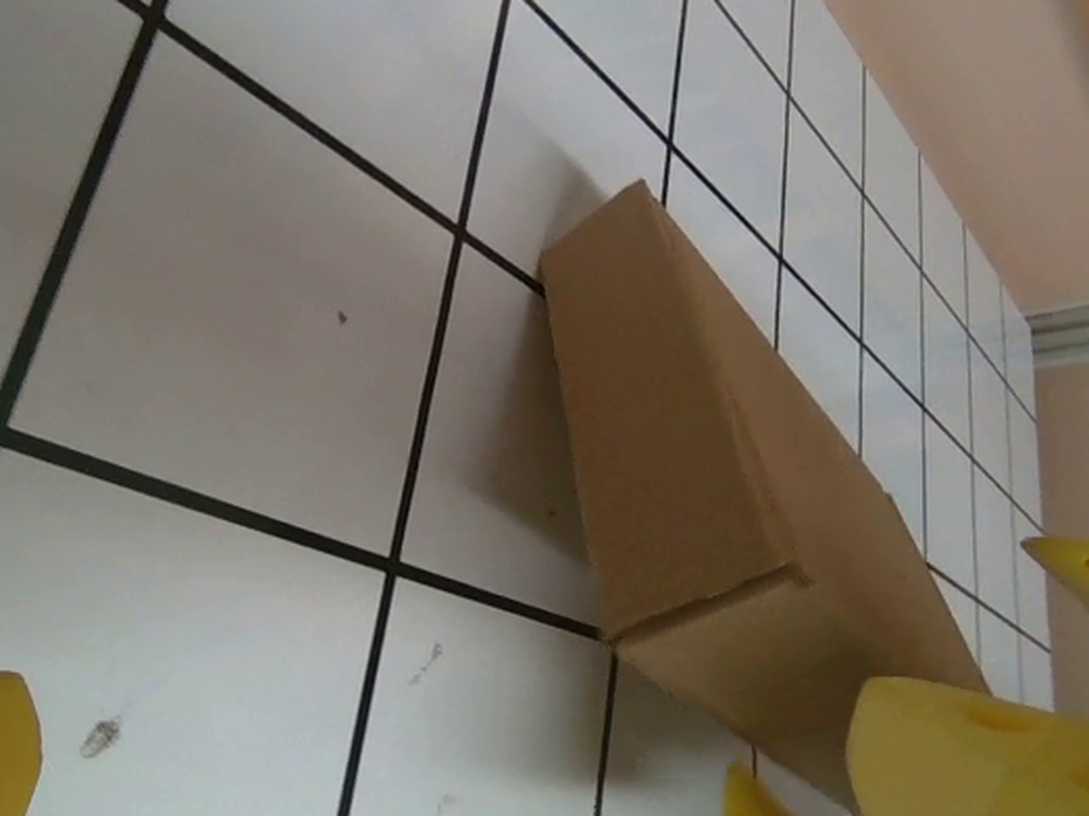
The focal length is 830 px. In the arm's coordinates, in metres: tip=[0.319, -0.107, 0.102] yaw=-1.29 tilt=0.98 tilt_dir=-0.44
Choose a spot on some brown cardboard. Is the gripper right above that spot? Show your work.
Brown cardboard: pixel (761, 569)
Spot straight below the gripper: (105, 664)
Offset right in the image: about 0.089 m
Offset up in the image: about 0.018 m
Image right, in the arm's axes = (cos(yaw), sin(yaw)) = (cos(-1.29), sin(-1.29)) = (0.277, -0.961)
Image up, in the arm's axes = (-sin(yaw), cos(yaw)) = (0.961, 0.277)
Move = offset right * image right + offset up * image up = 0.089 * (0.277, -0.961) + 0.018 * (0.961, 0.277) = (0.042, -0.081) m
New position = tip + move = (0.319, -0.107) + (0.042, -0.081) = (0.361, -0.188) m
Distance to move = sqrt(0.042^2 + (-0.081)^2) = 0.091 m
Lined up (within 0.02 m)? 0.091 >= 0.02, so no
